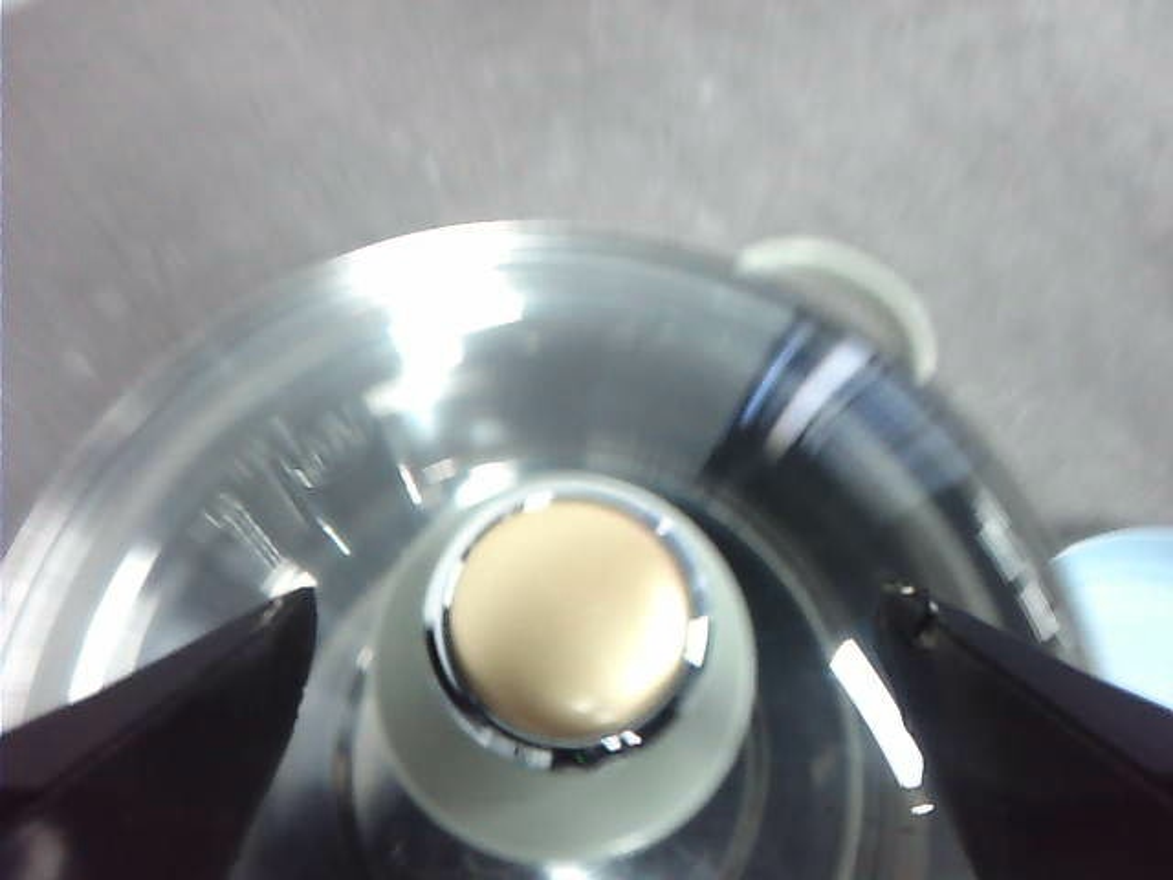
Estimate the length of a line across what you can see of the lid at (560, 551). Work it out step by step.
Physical size ≈ 24.6 cm
Edge pixels: (14, 548), (1044, 555)
Size in the image = √((1044 - 14)² + (555 - 548)²) = 1030 px
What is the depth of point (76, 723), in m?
0.09
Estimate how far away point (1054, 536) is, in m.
0.36
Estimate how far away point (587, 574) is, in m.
0.14
